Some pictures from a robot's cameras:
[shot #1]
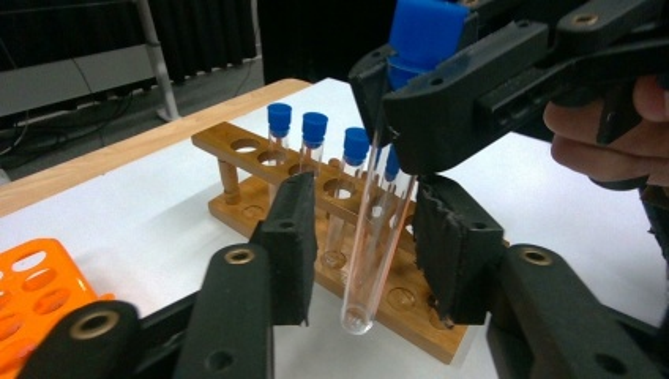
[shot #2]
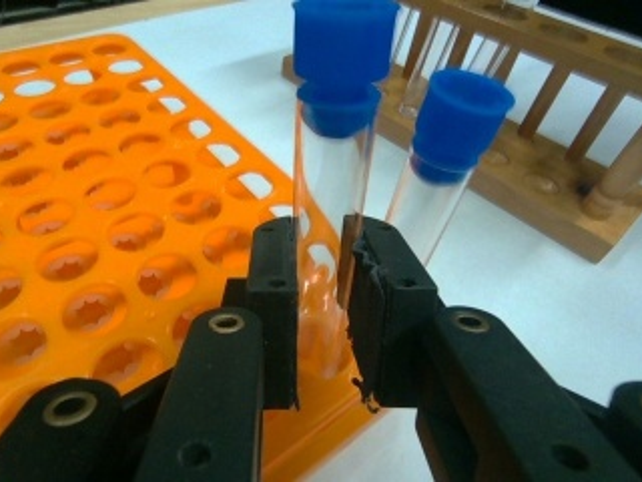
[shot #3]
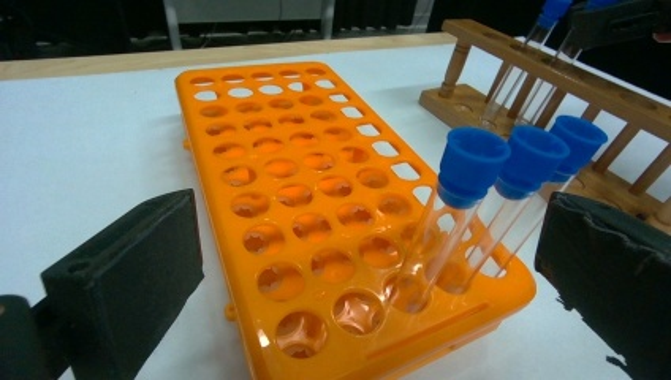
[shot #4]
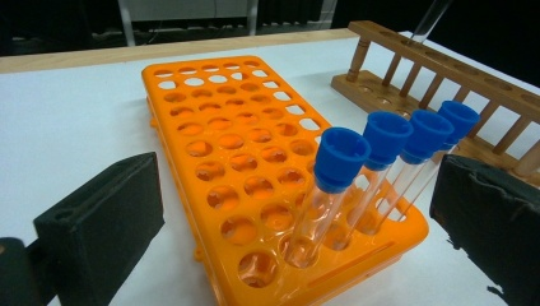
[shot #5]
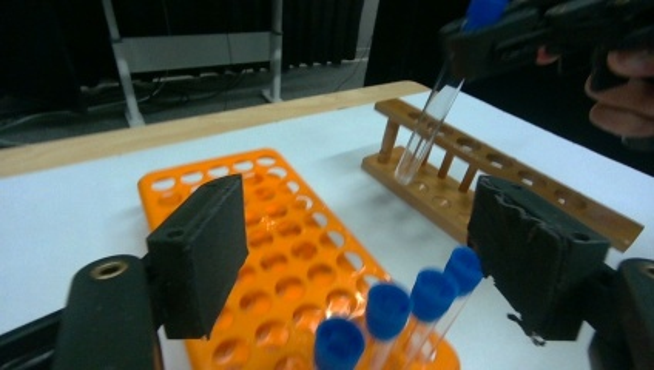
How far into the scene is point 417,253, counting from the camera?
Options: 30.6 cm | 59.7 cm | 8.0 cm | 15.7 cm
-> 30.6 cm
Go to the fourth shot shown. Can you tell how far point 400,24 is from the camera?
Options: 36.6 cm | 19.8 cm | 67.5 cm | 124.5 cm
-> 124.5 cm
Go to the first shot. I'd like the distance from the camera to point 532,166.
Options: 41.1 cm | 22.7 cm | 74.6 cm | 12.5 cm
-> 41.1 cm
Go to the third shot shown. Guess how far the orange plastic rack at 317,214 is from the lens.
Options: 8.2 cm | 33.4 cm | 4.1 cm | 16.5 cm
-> 16.5 cm
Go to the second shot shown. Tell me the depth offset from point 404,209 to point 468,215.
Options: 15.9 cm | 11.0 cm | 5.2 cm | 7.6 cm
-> 15.9 cm
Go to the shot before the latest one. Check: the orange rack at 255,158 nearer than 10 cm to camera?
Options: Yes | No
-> No
